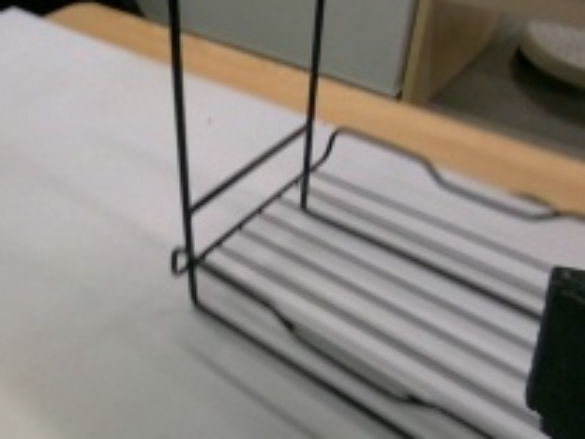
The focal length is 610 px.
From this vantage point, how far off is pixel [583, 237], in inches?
about 15.8in
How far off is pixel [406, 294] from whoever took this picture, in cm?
about 35.2cm
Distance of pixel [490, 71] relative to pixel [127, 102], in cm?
about 164.2cm
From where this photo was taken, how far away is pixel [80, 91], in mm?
about 511mm
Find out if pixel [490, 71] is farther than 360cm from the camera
nope
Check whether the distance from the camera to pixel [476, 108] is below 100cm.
nope
